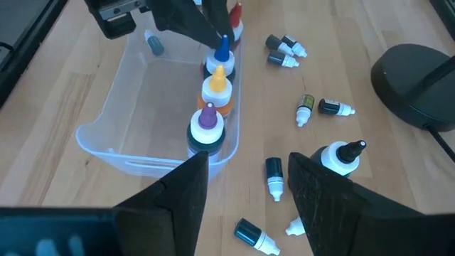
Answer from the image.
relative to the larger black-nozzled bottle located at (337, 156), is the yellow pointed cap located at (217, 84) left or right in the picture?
left

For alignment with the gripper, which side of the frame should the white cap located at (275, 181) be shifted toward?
left

